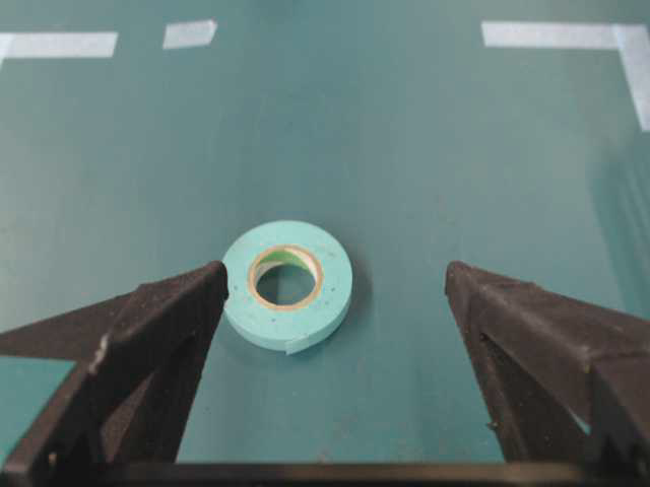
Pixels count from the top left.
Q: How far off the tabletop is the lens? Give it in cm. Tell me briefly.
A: The lens's height over the tabletop is 24.1 centimetres.
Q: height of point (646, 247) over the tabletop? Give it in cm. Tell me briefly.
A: Measured up from the tabletop, point (646, 247) is at 0.0 centimetres.
